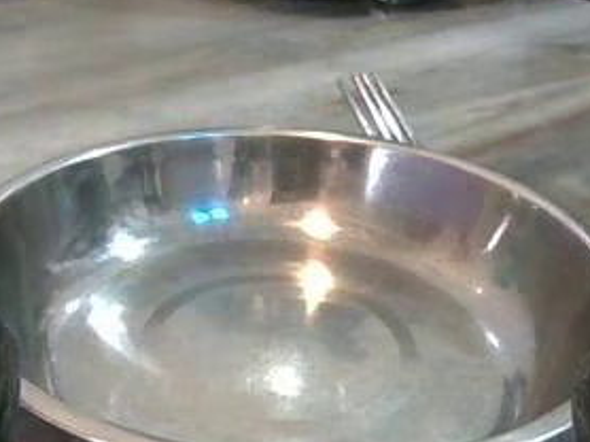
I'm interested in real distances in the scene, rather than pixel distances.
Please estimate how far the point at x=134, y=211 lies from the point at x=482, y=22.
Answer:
about 385 mm
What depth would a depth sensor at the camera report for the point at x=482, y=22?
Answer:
about 572 mm
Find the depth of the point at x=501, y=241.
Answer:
about 242 mm
